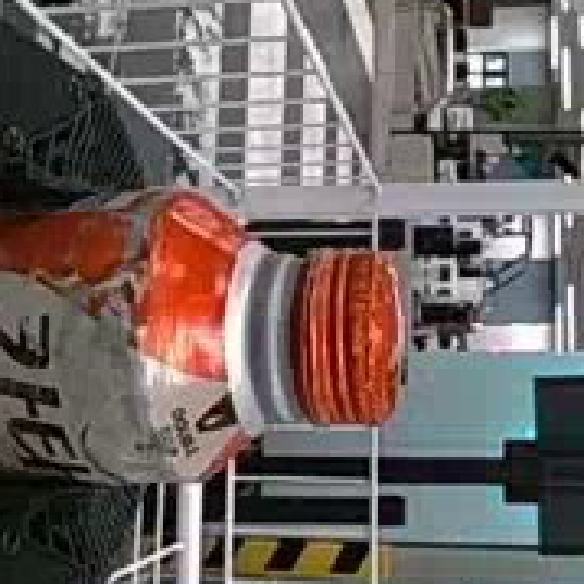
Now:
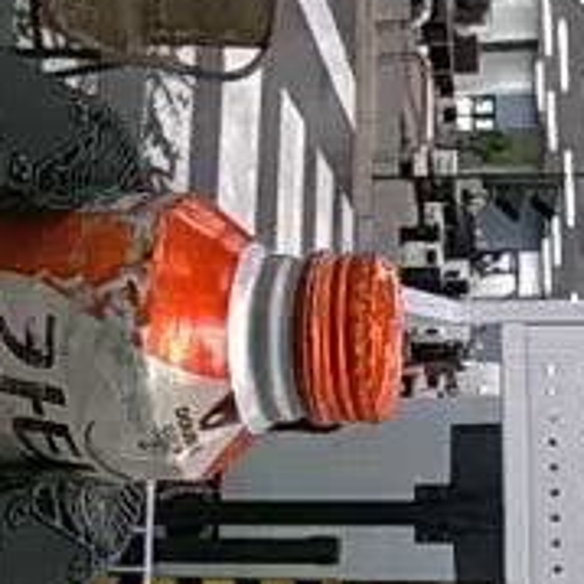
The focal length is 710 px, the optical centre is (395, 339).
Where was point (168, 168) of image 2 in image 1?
[198, 108]
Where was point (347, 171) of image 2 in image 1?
[365, 124]
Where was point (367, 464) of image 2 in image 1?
[418, 422]
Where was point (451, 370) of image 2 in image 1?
[462, 331]
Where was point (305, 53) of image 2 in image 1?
out of view
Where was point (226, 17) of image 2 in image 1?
out of view
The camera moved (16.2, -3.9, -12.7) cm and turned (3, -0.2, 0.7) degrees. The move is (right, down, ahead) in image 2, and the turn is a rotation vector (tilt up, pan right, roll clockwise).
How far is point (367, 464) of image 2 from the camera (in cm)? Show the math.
Match in image 1: (418, 422)
Lens distortion: small
Corrected for the turn = (418, 422) rotated by (-3, 0.2, -0.7) degrees = (422, 460)
Shift in x = 422 - 367 = 55 px
Pixels from centre = 422 - 395 = 27 px
Depth = (focal length × move right - pixels from centre × move ahead) / shift = (710 × 16.2 - 27 × (-12.7)) / 55 = (11502 - (-342.9)) / 55 = 11844.9 / 55 = 215.4 cm
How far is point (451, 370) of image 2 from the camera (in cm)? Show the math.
Match in image 1: (462, 331)
Lens distortion: small
Corrected for the turn = (462, 331) rotated by (-3, 0.2, -0.7) degrees = (465, 367)
Shift in x = 465 - 451 = 14 px
Pixels from centre = 465 - 395 = 70 px
Depth = (focal length × move right - pixels from centre × move ahead) / shift = (710 × 16.2 - 70 × (-12.7)) / 14 = (11502 - (-889)) / 14 = 12391 / 14 = 885.1 cm
